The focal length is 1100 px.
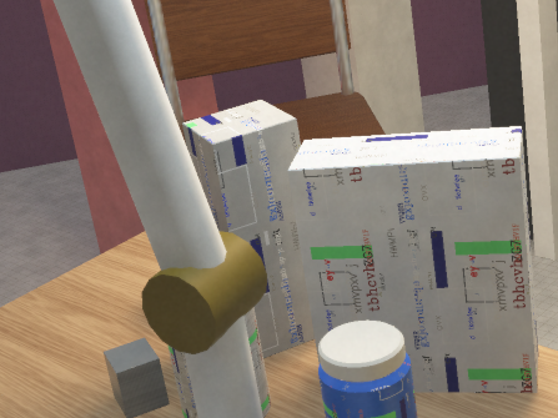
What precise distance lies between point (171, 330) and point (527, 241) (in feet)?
0.954

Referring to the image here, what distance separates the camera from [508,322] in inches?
33.41

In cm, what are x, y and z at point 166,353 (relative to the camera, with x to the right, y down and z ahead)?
(-10.3, 13.3, 101.0)

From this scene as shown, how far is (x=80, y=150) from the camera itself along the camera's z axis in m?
2.784

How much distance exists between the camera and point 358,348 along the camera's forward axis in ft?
2.436

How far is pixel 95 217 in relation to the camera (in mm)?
2865

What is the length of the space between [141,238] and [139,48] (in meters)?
0.606

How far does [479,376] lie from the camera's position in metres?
0.875

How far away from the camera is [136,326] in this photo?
1066 mm

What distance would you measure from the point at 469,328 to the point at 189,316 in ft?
0.862

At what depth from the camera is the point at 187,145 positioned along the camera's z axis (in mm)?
954

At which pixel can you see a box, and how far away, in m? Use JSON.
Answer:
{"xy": [257, 207], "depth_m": 0.926}

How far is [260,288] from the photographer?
2.394ft

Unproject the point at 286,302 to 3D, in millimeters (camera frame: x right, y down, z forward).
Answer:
(6, 82, 968)
